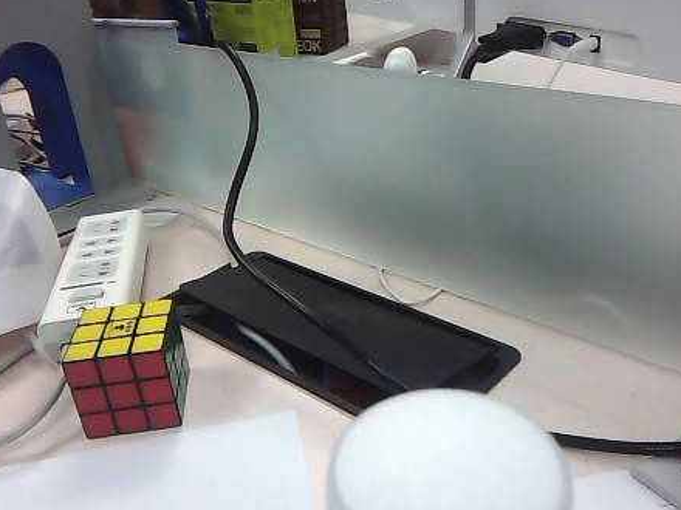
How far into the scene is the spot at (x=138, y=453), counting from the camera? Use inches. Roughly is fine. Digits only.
16
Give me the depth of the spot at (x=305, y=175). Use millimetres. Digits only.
593
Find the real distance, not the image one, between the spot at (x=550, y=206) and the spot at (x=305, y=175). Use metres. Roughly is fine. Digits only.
0.22
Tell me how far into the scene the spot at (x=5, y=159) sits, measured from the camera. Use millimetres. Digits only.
687
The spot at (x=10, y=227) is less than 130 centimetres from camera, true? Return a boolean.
true
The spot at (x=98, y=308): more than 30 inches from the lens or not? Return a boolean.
false
